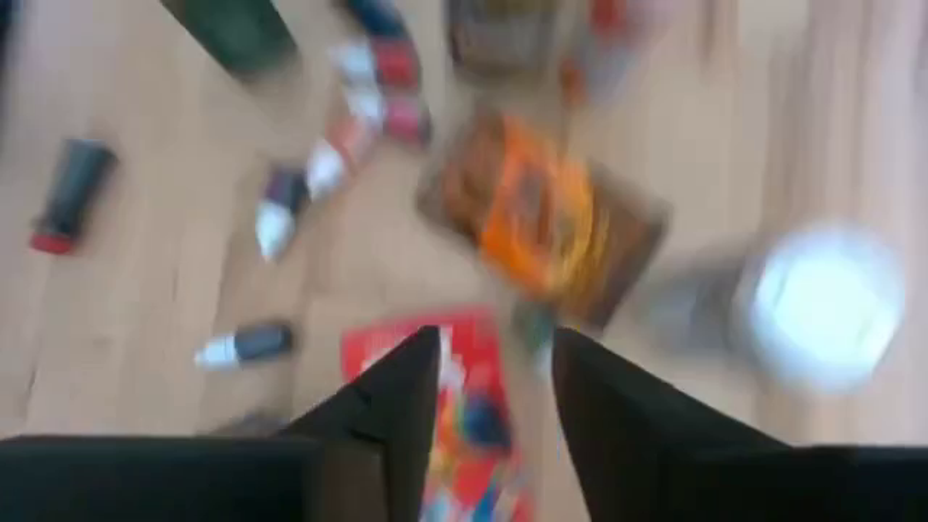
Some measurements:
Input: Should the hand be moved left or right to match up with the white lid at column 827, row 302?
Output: right
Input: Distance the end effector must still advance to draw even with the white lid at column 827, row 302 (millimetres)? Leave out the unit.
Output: 39
